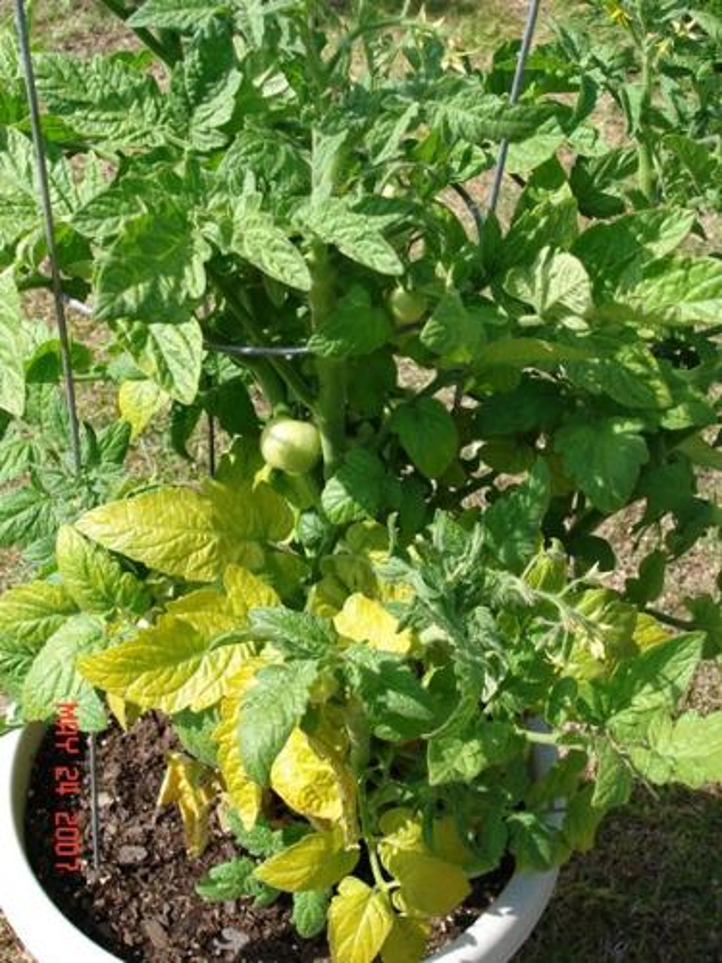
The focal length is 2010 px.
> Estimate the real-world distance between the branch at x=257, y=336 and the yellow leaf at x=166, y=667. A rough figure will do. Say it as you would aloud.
Eight inches.
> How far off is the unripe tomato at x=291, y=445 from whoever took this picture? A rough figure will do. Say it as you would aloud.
Forty-six inches.
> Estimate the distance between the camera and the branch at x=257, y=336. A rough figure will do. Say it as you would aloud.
Forty-six inches.
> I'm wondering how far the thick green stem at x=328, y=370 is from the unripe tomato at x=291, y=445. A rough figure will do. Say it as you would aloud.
Two inches.
